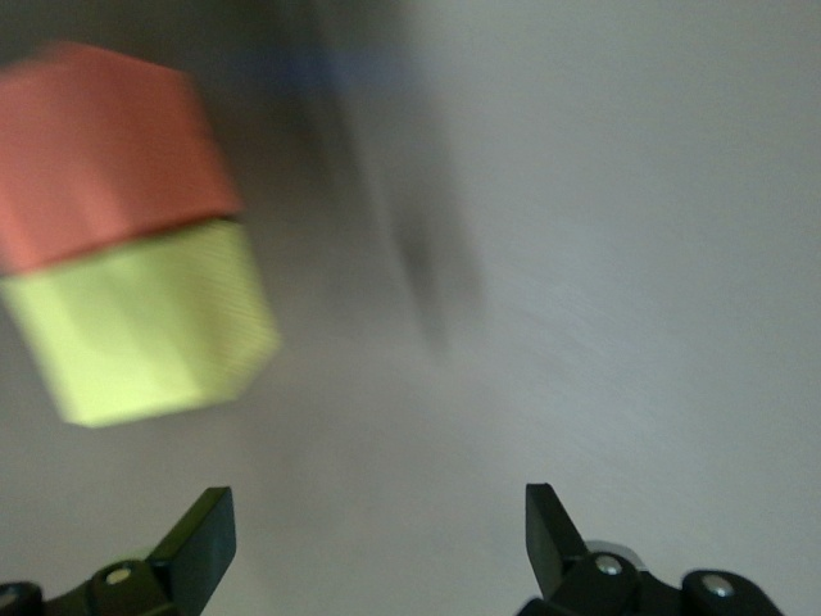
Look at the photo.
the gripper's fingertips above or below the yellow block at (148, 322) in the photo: below
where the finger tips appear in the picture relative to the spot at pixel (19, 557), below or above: above
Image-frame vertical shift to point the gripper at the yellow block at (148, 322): up
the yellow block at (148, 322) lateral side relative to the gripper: left
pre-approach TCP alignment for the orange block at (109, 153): 3 in to the left; 4 in up
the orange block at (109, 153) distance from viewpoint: 6 in
